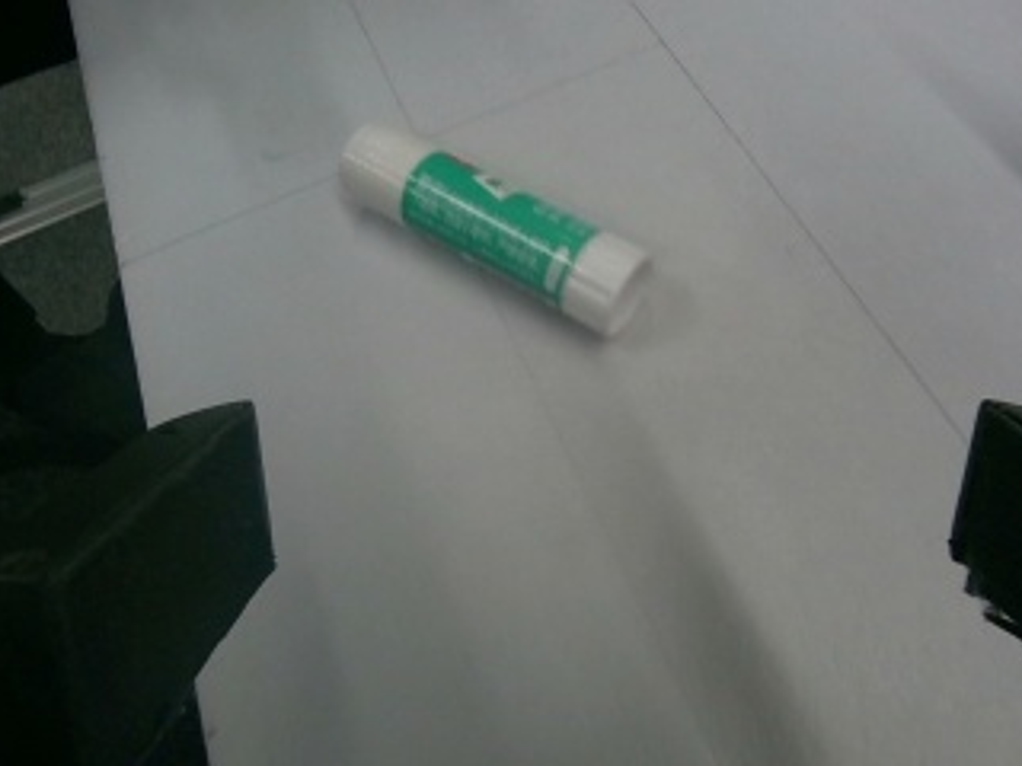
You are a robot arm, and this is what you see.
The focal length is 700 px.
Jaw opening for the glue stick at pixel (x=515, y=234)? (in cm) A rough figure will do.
~2 cm
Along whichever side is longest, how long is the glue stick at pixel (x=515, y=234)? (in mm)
~97 mm
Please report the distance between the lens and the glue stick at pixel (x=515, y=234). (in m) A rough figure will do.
~0.19 m
